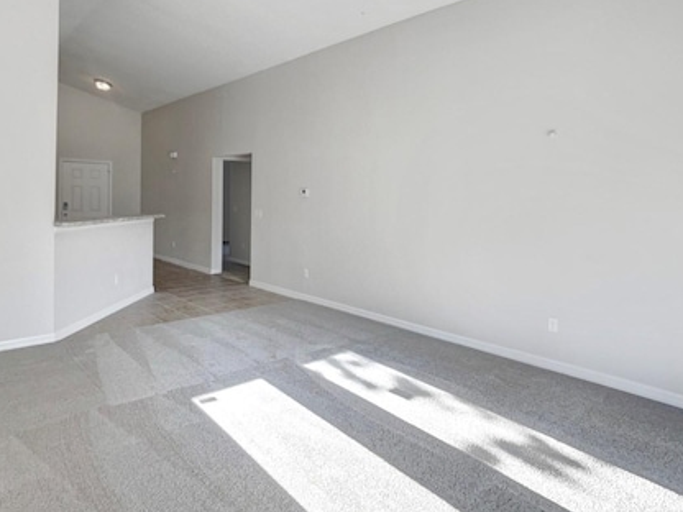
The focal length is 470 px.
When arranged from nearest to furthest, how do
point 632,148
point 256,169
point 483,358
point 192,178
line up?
point 632,148, point 483,358, point 256,169, point 192,178

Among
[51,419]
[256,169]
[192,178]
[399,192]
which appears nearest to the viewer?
[51,419]

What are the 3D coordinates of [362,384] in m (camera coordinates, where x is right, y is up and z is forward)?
(0.13, -0.90, 3.39)

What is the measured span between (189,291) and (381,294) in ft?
9.19

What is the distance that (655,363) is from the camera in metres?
3.37

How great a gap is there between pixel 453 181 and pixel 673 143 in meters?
1.66

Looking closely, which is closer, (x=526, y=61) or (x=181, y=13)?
(x=526, y=61)

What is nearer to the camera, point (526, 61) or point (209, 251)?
point (526, 61)

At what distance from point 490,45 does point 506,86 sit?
1.34ft

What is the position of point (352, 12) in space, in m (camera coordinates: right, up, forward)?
(0.09, 2.45, 4.55)

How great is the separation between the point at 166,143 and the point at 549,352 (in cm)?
740

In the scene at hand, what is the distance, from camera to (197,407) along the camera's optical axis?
9.51 feet

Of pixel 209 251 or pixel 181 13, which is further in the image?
pixel 209 251

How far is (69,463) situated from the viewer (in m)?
2.26

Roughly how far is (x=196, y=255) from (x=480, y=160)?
5.49 metres

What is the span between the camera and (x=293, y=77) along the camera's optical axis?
5.90m

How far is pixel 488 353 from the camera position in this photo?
4186 mm

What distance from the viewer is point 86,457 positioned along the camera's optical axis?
233cm

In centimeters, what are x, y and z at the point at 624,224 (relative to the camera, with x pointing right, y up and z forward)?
(197, 24, 343)

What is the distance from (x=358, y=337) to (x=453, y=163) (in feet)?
6.11

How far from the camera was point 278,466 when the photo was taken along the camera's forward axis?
2.34 m

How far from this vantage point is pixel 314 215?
5.84 m

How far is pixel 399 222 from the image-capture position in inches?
192
